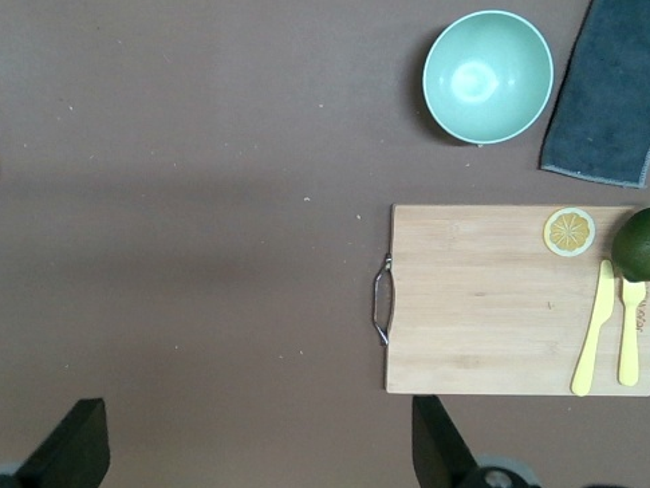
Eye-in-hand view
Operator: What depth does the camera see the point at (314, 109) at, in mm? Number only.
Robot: 583
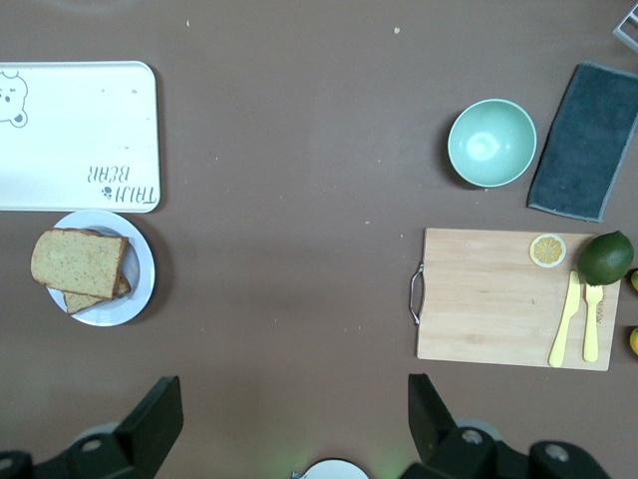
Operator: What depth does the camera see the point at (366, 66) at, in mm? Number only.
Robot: 646
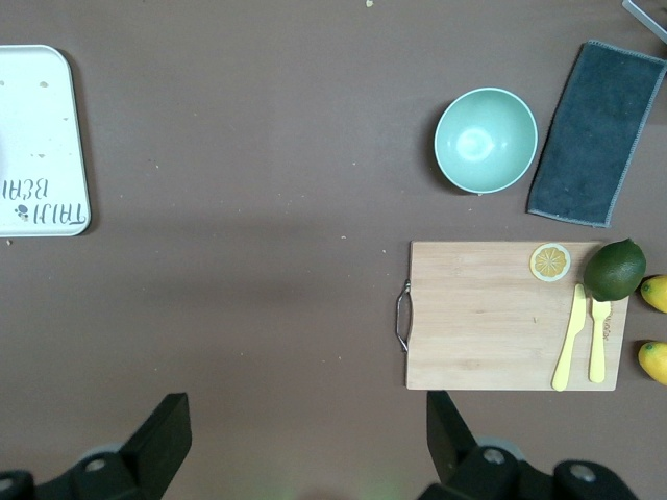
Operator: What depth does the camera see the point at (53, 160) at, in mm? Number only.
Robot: 586
